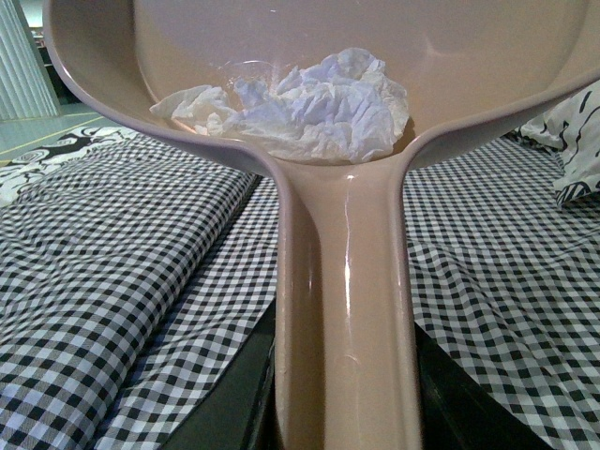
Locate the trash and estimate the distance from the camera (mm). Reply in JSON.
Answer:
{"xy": [300, 106], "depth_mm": 141}

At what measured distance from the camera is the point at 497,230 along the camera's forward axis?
674mm

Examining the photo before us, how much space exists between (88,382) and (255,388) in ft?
1.220

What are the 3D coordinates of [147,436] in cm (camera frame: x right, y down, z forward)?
(-14.8, 20.0, 36.0)

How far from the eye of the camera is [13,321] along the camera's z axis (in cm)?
43.0

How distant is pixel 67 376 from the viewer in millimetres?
352

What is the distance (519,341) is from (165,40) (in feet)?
1.472

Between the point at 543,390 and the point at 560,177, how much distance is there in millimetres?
678

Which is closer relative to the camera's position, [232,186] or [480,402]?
[480,402]

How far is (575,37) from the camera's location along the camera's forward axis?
0.482 feet

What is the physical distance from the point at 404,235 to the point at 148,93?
14.5 cm

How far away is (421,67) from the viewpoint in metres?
0.164

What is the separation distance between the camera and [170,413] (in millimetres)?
381

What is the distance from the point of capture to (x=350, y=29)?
0.170 meters

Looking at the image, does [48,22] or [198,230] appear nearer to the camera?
[48,22]

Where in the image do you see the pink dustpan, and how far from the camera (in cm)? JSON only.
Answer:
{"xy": [343, 309], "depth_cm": 8.5}

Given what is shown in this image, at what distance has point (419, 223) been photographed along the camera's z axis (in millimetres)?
722

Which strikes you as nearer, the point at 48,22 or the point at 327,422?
the point at 327,422

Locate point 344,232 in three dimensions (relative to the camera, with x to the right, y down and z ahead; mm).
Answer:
(11, 0, 94)
